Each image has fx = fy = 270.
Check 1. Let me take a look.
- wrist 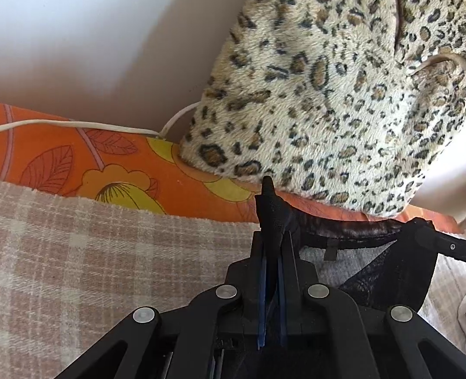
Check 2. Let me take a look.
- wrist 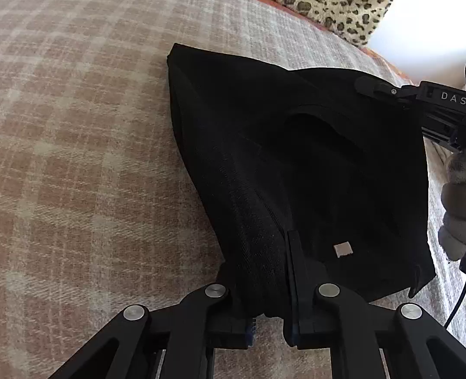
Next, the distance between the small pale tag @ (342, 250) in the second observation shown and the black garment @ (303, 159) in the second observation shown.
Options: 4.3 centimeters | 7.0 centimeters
7.0 centimeters
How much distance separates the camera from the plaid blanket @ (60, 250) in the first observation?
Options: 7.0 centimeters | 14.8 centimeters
14.8 centimeters
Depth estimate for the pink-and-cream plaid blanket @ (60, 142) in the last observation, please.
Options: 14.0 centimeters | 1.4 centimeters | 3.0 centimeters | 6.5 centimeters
14.0 centimeters
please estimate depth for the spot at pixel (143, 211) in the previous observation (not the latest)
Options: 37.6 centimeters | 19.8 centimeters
19.8 centimeters
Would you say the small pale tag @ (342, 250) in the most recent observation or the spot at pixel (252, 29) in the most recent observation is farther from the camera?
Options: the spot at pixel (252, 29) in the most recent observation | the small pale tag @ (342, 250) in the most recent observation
the spot at pixel (252, 29) in the most recent observation
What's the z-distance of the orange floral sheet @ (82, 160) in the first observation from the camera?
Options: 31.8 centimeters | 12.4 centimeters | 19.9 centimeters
19.9 centimeters
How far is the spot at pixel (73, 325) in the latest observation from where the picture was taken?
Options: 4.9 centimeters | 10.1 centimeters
10.1 centimeters
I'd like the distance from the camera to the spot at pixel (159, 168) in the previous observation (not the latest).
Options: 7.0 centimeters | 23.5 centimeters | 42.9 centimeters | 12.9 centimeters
23.5 centimeters
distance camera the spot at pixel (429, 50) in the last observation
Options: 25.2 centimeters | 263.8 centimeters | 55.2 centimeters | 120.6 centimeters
55.2 centimeters
